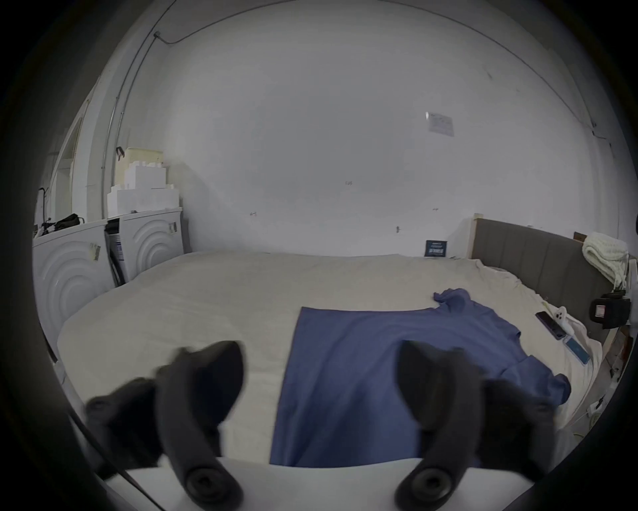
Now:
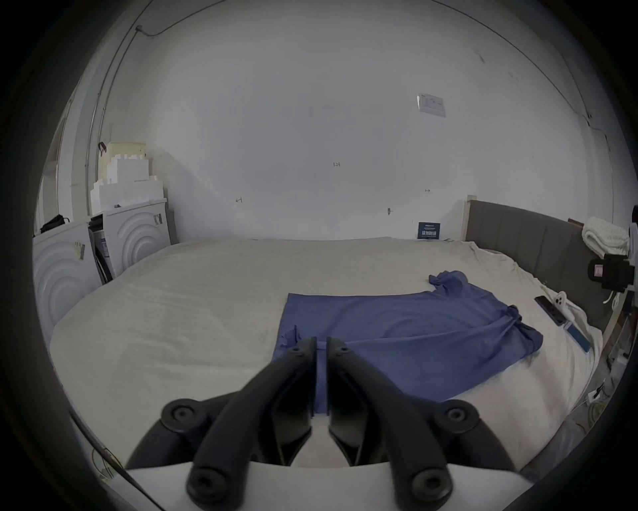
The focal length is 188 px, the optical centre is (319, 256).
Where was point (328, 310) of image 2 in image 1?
[338, 323]
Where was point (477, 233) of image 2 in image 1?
[482, 250]
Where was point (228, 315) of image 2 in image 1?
[244, 324]
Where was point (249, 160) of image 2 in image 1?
[263, 175]
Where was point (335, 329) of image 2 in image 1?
[344, 341]
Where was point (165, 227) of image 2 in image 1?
[179, 235]
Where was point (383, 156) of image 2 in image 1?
[393, 176]
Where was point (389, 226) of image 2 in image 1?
[397, 244]
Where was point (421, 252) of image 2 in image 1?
[428, 269]
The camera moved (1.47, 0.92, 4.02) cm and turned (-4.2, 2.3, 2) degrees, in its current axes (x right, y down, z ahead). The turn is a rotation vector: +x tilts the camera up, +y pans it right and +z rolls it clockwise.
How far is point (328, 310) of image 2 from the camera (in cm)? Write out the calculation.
Same point in image 1: (338, 323)
Lens distortion: small
With the camera's turn undone = (338, 323) rotated by (4.2, -2.3, -2) degrees = (332, 307)
Disparity in x = 332 - 328 = 4 px, too small to triangulate
Estimated depth ≈ 45.4 cm
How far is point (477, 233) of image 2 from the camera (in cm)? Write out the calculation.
Same point in image 1: (482, 250)
Lens distortion: too large to triangulate
Estimated depth ≈ 90.7 cm
